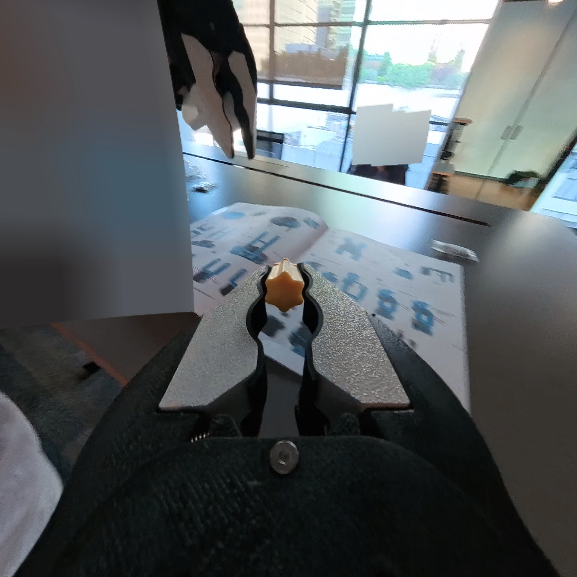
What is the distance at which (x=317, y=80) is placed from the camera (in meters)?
3.15

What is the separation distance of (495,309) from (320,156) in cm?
393.3

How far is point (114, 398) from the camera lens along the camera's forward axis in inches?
51.79

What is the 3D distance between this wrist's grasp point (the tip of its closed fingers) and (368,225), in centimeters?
34.8

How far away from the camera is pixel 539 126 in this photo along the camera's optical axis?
8.165ft

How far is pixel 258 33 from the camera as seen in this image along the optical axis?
125.62 inches

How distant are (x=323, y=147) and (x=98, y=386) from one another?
378.1cm

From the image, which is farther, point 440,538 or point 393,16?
point 393,16

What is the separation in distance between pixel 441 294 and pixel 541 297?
0.436 feet

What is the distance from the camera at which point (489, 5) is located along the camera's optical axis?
2.21m

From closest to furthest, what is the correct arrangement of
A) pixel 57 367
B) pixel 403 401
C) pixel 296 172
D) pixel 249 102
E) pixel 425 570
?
pixel 425 570 < pixel 403 401 < pixel 249 102 < pixel 296 172 < pixel 57 367

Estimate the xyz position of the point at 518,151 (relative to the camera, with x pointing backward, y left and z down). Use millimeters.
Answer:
(-2695, -2561, -1524)

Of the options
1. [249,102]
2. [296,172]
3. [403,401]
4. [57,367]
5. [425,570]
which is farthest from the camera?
[57,367]

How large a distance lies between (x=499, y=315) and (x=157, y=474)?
35.5 centimetres

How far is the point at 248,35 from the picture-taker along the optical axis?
10.671 ft

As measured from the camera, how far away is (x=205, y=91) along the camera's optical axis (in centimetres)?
22.4

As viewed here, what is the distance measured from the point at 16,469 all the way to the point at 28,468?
0.01m

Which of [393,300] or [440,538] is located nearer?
[440,538]

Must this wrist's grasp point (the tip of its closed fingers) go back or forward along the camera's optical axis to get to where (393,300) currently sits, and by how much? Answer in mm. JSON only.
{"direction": "forward", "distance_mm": 135}

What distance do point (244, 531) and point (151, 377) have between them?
0.05 m

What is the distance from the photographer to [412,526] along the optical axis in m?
0.04

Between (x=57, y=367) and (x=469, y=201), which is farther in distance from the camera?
(x=57, y=367)

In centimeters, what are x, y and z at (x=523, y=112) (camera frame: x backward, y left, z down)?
(-249.4, -241.7, -181.6)

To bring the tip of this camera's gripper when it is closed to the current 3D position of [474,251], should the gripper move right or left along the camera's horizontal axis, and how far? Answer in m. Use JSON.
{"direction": "right", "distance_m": 0.309}

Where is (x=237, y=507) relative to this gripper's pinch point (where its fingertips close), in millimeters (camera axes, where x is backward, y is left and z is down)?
(110, 8, 52)

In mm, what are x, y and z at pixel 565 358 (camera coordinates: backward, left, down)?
(-236, -270, 68)

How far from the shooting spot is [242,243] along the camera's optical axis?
0.34 meters
